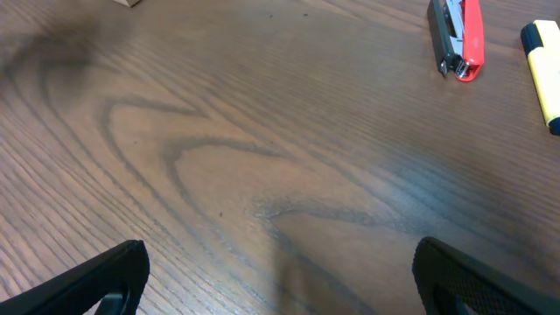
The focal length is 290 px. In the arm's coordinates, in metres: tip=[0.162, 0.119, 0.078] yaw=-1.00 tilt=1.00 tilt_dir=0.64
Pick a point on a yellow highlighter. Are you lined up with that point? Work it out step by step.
Yellow highlighter: at (541, 31)
Going straight down, the gripper lands at: (293, 293)
Gap right in the picture ≈ 0.217 m
Gap up in the picture ≈ 0.199 m
Picture right, in the arm's axes = (cos(yaw), sin(yaw)) = (cos(-1.00), sin(-1.00)) = (0.540, -0.841)
Picture up, in the arm's axes = (-sin(yaw), cos(yaw)) = (0.841, 0.540)
Move = gap right * picture right + gap up * picture up = 0.217 * (0.540, -0.841) + 0.199 * (0.841, 0.540) = (0.285, -0.075) m
New position = tip + move = (0.162, 0.119) + (0.285, -0.075) = (0.447, 0.044) m
Length of the move = sqrt(0.285^2 + (-0.075)^2) = 0.295 m
Lined up (within 0.02 m)? 0.295 >= 0.02, so no
